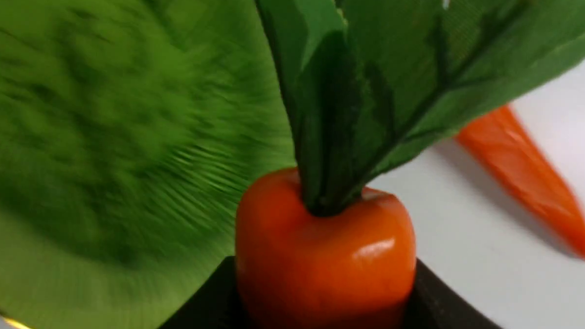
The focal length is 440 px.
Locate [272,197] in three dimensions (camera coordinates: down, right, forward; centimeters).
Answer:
(0.7, -0.4, 8.6)

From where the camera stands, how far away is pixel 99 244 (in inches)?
9.76

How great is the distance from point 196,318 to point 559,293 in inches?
9.80

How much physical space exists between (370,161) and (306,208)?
0.67 inches

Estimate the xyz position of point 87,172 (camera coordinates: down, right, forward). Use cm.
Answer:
(0.4, -11.4, 25.1)

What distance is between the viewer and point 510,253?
0.832 feet

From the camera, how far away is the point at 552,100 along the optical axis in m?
0.24

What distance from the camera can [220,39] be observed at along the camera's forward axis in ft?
0.78

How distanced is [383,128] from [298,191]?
23mm

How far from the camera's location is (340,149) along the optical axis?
7.9cm

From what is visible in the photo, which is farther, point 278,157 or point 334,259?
point 278,157

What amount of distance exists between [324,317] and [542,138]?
0.723 feet

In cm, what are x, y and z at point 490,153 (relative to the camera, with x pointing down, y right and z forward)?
(-0.6, 11.1, 24.7)

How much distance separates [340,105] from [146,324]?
0.635ft

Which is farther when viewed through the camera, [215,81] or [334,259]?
[215,81]

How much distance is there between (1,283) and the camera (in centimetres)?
23.3

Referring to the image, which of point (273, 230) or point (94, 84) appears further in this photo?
point (94, 84)

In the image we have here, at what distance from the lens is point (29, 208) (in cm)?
25.3

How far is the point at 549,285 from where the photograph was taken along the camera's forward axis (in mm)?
255

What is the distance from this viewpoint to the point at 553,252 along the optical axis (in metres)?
0.25

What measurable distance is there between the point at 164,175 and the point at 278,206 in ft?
0.59
